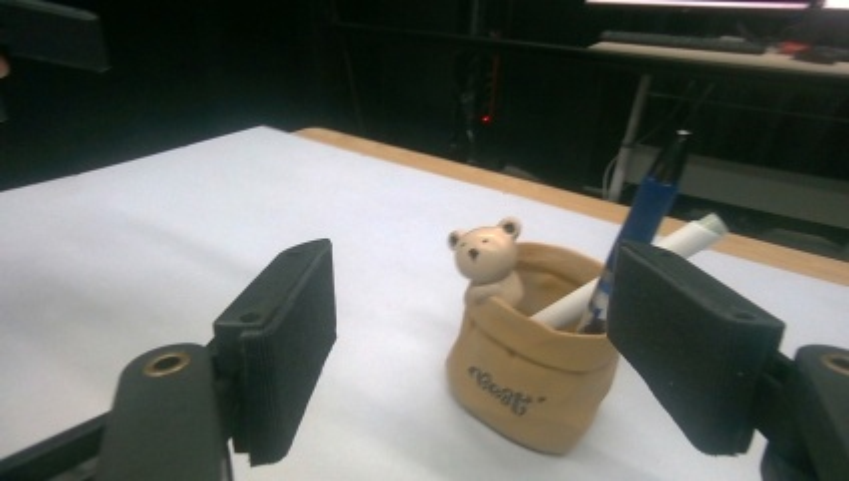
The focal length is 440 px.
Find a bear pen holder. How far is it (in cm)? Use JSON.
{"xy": [531, 371], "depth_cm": 18.8}
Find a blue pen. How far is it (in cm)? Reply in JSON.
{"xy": [659, 185], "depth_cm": 13.7}
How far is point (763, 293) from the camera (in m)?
0.336
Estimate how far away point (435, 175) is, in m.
0.520
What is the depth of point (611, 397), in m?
0.244
